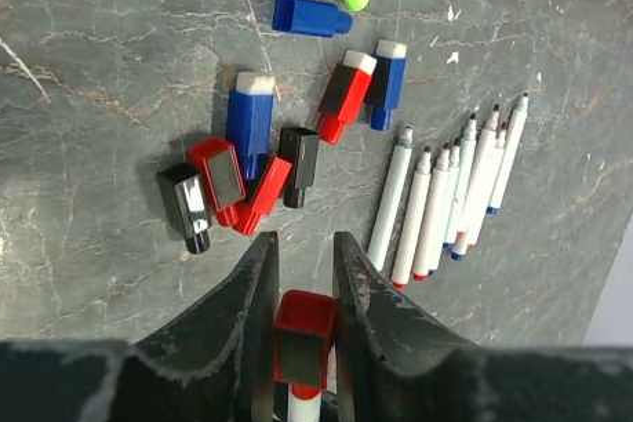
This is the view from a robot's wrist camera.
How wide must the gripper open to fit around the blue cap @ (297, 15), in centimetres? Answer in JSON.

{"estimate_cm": 1.3}

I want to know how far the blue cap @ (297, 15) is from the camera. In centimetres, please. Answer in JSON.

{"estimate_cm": 19.5}

